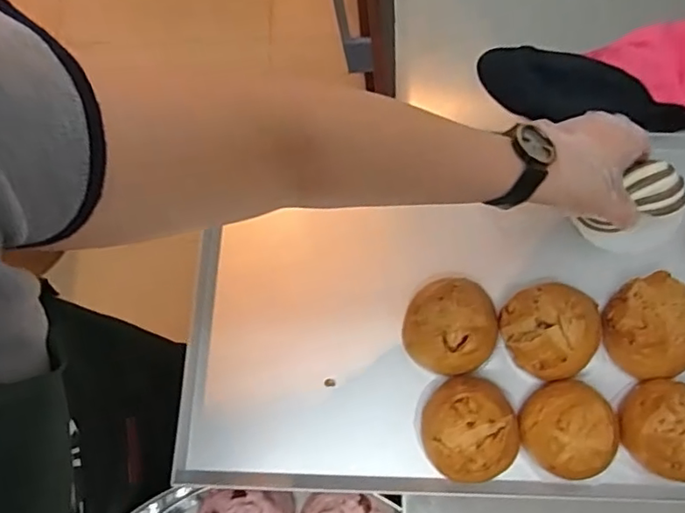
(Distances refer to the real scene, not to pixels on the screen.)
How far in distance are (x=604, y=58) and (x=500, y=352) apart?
1.096 feet

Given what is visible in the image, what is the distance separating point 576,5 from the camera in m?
0.669

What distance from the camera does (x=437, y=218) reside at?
57.6 cm

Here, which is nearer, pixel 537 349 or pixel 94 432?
pixel 537 349

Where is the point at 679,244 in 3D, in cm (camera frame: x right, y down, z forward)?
(33.5, -1.2, 53.0)

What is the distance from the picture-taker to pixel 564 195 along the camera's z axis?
44.2cm

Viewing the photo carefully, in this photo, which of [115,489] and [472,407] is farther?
[115,489]

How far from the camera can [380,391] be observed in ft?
1.958

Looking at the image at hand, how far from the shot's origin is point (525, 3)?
0.691 metres

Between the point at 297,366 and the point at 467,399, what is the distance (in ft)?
0.651

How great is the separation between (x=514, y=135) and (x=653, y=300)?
19.9 centimetres

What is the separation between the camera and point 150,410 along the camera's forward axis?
591mm

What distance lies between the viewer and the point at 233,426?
1.874 feet

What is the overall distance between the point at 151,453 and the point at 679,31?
702 millimetres

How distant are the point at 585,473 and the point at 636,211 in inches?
9.21

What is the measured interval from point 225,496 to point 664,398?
0.462m

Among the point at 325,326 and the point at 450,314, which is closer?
the point at 450,314

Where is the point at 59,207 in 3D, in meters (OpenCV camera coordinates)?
(-0.115, -0.018, 0.247)

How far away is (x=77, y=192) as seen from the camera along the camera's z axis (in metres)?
0.245

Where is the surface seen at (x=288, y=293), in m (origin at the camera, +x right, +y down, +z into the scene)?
(-0.055, 0.041, 0.594)

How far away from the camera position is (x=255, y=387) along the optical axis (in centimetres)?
57.5
